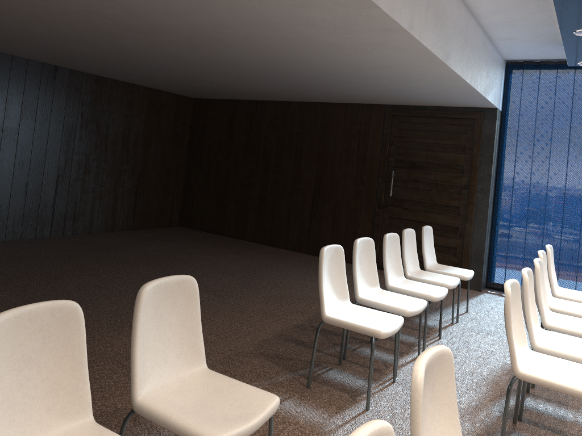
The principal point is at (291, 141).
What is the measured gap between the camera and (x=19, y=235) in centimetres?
682

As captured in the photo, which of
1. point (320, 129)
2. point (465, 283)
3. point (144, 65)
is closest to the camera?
point (144, 65)

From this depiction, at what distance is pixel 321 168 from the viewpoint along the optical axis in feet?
26.1

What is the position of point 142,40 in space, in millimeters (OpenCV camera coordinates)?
(-1411, -965, 4749)

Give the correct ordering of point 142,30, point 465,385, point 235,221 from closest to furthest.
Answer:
1. point 465,385
2. point 142,30
3. point 235,221

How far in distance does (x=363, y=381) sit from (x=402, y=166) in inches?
168

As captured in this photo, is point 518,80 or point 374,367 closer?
point 374,367

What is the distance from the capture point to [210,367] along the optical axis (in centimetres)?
340

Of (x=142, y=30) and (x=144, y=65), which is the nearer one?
(x=142, y=30)

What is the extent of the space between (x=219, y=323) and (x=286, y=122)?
14.9ft

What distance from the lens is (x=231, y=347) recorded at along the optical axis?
12.5 feet

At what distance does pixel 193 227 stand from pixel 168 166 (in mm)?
1237

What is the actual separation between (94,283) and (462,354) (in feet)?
11.8

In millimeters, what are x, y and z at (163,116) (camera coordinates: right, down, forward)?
(-2279, -438, 8897)

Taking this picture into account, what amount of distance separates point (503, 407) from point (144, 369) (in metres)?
2.49

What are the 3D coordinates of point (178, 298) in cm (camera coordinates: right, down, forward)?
(-51, 71, 225)

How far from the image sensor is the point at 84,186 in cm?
762

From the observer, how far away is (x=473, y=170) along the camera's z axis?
6.77 metres

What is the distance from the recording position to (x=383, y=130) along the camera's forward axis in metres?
7.48

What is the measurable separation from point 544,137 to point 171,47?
16.0 ft

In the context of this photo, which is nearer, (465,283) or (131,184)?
(465,283)

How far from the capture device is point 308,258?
25.2 ft

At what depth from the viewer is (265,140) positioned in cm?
859
